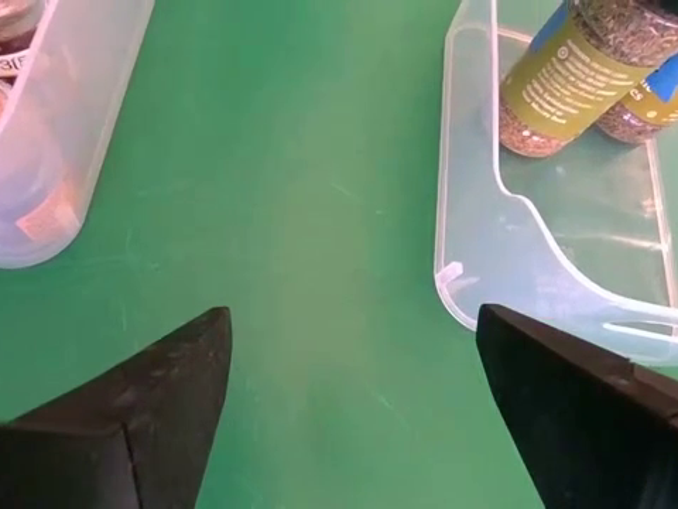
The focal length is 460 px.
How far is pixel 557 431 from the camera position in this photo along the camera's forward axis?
0.080 metres

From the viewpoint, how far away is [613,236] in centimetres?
23.9

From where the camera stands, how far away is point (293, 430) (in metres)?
0.173

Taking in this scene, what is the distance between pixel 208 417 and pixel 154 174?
0.137m

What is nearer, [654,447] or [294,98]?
[654,447]

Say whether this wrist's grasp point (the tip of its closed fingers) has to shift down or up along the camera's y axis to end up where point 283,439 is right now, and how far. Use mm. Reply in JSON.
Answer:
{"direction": "down", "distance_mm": 51}

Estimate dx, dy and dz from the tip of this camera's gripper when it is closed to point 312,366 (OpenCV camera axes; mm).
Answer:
(-13, 26, 73)

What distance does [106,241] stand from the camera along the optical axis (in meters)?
0.178

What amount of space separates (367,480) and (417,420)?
30mm

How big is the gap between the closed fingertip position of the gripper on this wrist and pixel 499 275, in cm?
7.9

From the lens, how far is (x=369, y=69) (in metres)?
0.241

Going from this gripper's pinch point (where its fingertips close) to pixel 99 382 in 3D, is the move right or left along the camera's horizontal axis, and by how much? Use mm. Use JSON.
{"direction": "left", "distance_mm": 38}

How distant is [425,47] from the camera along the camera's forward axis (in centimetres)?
25.6

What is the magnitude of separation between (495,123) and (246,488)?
15.9 centimetres

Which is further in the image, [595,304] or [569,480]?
[595,304]

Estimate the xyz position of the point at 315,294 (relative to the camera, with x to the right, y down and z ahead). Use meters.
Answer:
(-0.010, 0.017, 0.192)

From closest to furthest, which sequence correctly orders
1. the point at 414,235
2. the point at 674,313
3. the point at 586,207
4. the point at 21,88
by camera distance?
the point at 21,88 < the point at 674,313 < the point at 414,235 < the point at 586,207

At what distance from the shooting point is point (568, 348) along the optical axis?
0.082 m

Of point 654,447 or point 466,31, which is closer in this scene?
point 654,447

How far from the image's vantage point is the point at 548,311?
0.517 feet

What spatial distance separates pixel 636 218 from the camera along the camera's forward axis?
0.246 metres

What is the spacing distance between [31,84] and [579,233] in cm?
23.5

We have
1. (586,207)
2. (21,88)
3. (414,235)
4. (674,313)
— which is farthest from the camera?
(586,207)

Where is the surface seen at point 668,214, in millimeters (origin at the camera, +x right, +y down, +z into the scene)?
(173, -21, 252)

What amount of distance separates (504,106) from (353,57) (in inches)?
3.18

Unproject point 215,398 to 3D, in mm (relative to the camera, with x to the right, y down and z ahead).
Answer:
(-25, 29, 91)

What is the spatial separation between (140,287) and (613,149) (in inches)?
9.88
